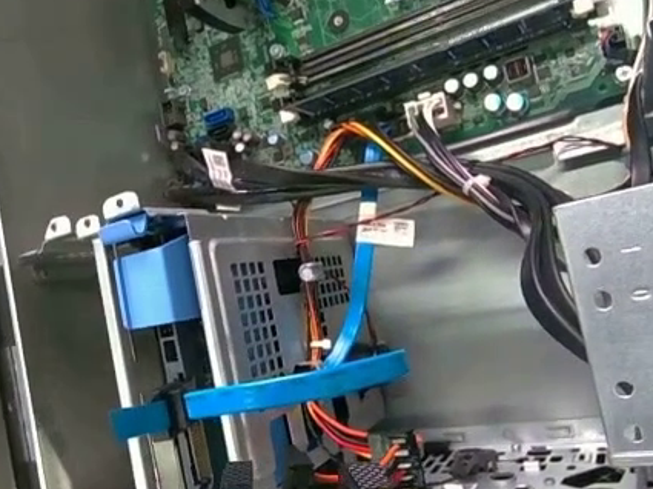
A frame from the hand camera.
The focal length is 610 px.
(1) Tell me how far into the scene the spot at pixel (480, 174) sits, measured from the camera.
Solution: 24.6 cm.
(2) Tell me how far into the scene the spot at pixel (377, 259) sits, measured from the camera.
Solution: 34.1 cm.
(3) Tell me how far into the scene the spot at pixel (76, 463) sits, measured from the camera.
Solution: 24.2 cm.
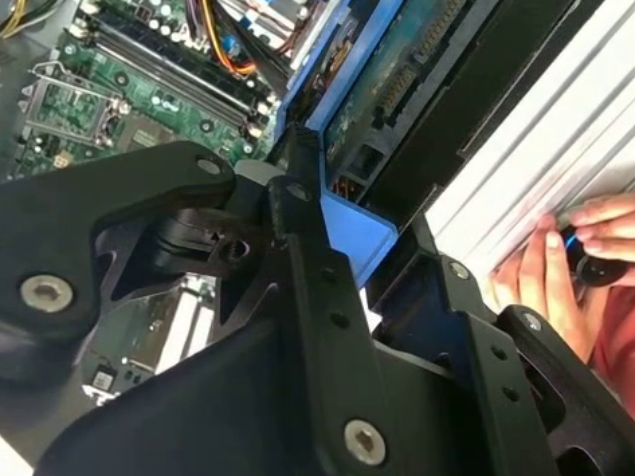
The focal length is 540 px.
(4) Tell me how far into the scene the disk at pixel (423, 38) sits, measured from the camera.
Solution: 11.2 cm.
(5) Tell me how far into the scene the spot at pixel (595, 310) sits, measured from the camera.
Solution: 51.2 cm.
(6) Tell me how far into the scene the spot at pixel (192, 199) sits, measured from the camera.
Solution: 10.1 cm.
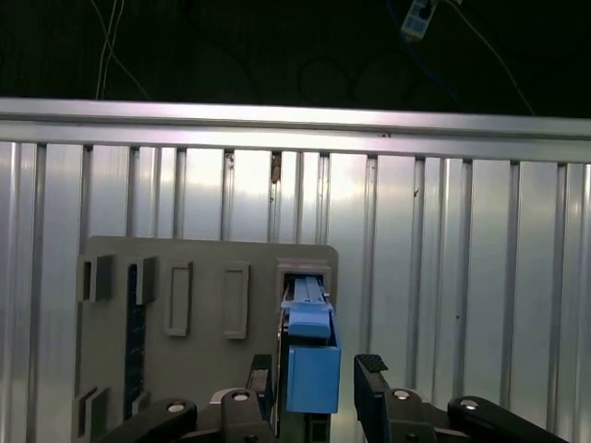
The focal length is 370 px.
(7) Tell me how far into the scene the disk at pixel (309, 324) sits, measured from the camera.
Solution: 15.1 cm.
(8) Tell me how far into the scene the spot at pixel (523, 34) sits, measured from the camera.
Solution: 112.8 cm.
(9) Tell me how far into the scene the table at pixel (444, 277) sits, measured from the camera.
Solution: 30.5 cm.
